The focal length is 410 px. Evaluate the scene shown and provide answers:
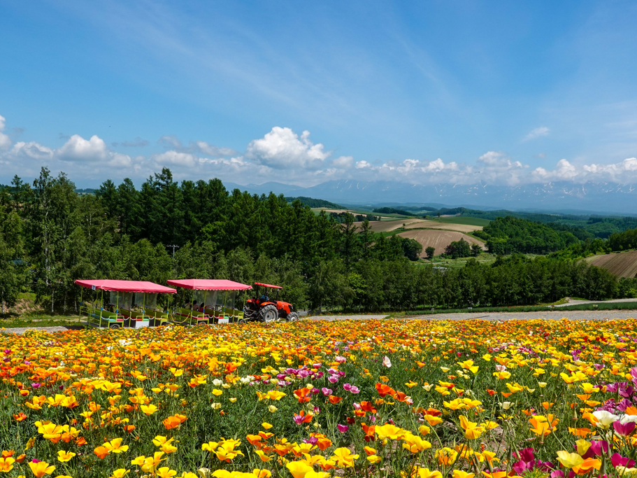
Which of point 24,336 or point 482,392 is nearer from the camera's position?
point 482,392

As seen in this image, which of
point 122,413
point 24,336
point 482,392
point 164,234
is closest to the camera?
point 122,413

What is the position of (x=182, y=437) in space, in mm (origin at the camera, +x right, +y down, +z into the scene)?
(-959, 1407, 2911)

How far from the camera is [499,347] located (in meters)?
5.79

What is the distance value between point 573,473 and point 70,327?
23102 millimetres

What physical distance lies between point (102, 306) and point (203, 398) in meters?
18.1

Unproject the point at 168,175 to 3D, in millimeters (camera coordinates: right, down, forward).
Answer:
(-25512, -10844, 70318)

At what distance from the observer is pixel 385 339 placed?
7.28 metres

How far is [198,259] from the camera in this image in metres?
40.5

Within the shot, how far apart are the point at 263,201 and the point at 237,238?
49.5ft

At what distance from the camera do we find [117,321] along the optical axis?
18.5m

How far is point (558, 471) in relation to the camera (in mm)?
1654

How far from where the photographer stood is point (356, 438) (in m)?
2.82

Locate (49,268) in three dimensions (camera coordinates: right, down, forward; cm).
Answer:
(-2338, 257, 3620)

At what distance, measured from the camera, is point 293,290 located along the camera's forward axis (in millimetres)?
41846

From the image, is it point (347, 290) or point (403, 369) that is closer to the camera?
point (403, 369)

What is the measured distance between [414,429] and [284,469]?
3.43 ft

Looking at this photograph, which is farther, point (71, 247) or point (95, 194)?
point (95, 194)

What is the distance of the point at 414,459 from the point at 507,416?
100cm

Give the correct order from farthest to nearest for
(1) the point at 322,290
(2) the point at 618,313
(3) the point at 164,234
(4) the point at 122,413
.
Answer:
(3) the point at 164,234 → (1) the point at 322,290 → (2) the point at 618,313 → (4) the point at 122,413

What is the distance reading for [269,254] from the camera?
53.8 meters

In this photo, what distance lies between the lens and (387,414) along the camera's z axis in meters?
3.11

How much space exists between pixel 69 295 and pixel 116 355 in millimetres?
38447
